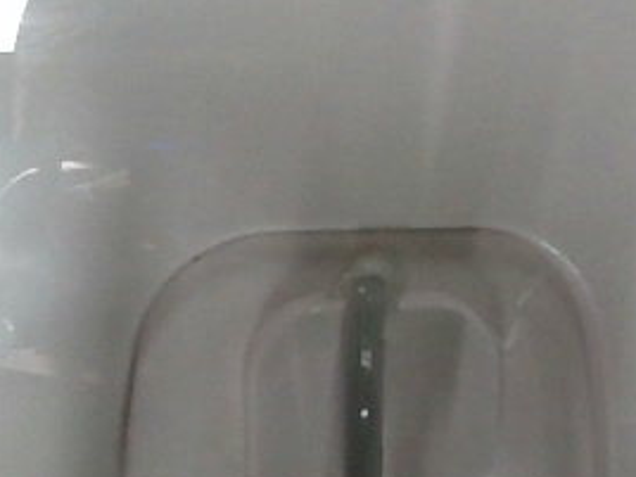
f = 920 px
So how far away from us is point (212, 138) in this picture (meters)?
0.173 meters
What is the Euclidean distance between point (143, 442) and point (212, 138) (meters)?
0.059 meters
what is distance of point (509, 29) to the camera
Report lengths in meters.
0.168 meters
If you stretched a string from point (205, 361) straight to point (13, 3), how long would it be (meters)?
0.073 meters
